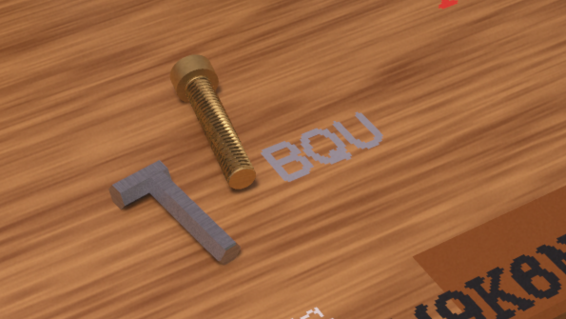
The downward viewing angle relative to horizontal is 45 deg.
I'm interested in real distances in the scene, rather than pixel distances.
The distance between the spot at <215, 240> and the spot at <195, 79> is 5.6 cm.
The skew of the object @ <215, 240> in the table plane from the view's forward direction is 45 deg.
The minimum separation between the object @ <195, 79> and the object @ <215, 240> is 1.0 cm.
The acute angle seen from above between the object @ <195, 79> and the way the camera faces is 25 deg.
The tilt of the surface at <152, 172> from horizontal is 0 deg.
